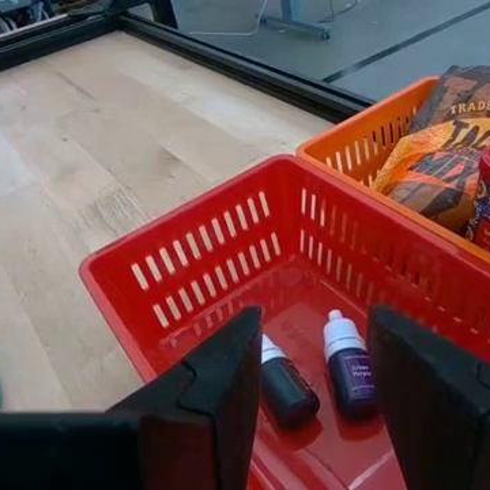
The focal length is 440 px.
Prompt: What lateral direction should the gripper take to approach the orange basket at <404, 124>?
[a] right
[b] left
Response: a

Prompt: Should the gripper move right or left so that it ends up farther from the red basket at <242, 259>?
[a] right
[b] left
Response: a

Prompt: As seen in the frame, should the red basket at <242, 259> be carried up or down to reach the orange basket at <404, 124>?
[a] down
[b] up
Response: b

